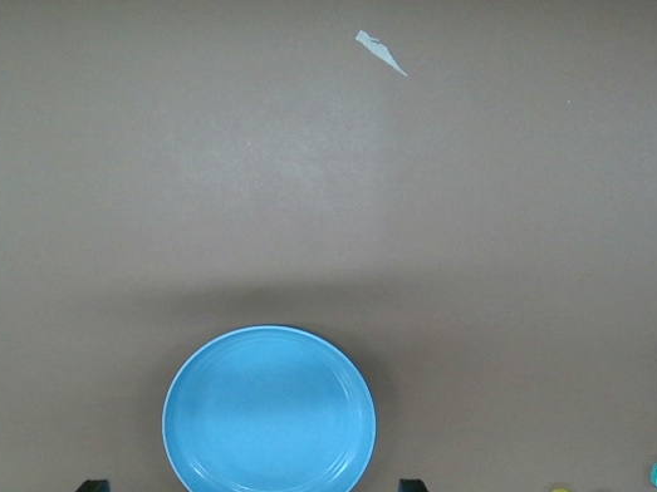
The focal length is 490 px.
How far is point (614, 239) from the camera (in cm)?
44.4
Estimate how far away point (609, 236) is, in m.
0.443
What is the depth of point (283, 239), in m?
0.443
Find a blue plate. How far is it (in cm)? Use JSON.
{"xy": [270, 411], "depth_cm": 46.6}
